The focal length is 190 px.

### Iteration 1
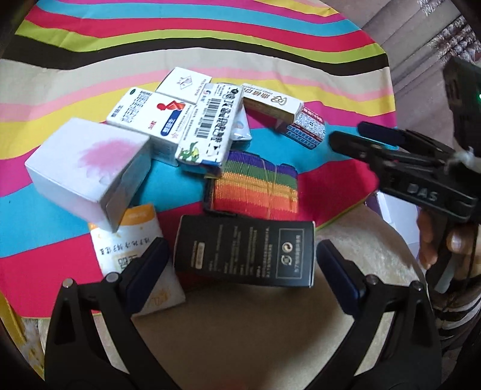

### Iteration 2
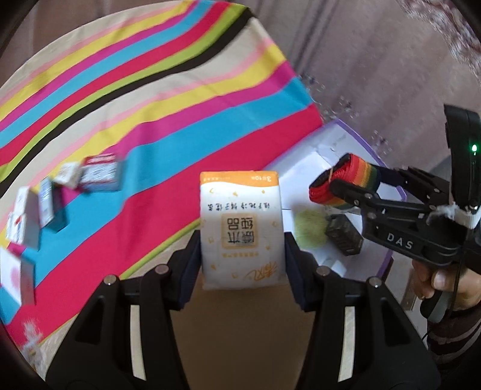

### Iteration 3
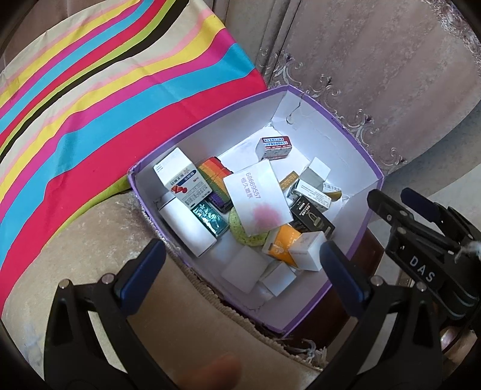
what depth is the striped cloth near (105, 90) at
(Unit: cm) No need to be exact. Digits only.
22
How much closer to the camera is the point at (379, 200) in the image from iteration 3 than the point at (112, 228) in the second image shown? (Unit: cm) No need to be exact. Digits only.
4
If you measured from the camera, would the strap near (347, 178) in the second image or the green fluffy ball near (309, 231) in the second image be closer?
strap
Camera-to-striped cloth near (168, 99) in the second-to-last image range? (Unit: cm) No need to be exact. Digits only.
28
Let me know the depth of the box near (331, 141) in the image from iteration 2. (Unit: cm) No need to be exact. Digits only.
39
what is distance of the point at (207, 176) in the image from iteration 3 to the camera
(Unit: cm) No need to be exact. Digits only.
28
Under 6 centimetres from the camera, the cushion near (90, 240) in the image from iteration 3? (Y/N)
N.
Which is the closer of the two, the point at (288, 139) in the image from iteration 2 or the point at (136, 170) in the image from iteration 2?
point at (136, 170) in the image from iteration 2
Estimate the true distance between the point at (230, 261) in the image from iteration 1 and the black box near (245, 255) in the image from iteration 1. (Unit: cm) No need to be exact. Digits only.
1
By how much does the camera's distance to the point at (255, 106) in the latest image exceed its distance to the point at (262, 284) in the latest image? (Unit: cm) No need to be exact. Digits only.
5
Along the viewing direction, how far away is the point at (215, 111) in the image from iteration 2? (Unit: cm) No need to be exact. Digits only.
28
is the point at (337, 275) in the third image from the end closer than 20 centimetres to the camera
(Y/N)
Y.
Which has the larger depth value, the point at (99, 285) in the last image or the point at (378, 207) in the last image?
point at (378, 207) in the last image
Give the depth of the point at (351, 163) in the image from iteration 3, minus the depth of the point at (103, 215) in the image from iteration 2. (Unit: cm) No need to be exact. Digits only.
12
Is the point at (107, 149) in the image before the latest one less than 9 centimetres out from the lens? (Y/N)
N.
